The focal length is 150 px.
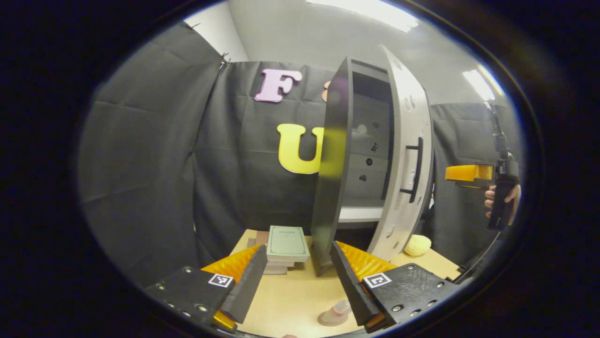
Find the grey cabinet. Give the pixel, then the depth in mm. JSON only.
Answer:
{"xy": [331, 159], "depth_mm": 547}

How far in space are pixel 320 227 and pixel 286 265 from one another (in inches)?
9.48

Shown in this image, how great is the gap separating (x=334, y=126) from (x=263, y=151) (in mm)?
470

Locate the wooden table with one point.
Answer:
(291,296)

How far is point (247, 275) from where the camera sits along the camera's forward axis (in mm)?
83

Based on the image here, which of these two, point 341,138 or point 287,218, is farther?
point 287,218

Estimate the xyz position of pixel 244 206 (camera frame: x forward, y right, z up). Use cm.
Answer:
(84.2, -33.0, -24.6)

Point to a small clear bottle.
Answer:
[341, 307]

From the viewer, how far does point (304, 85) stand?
0.894 metres

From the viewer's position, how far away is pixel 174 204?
562 millimetres

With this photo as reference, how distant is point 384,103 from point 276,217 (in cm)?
103.3

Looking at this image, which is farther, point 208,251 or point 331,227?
point 208,251

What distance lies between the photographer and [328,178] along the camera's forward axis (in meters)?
0.543

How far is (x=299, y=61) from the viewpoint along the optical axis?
928 millimetres

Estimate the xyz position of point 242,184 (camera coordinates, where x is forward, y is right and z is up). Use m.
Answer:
(0.835, -0.335, -0.092)

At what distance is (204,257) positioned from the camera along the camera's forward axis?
0.739m

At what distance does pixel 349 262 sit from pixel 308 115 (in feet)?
3.055

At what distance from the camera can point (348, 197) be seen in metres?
0.716

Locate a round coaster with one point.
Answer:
[328,320]

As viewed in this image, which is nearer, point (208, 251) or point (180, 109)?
point (180, 109)

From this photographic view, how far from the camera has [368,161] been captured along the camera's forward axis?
2.396 feet
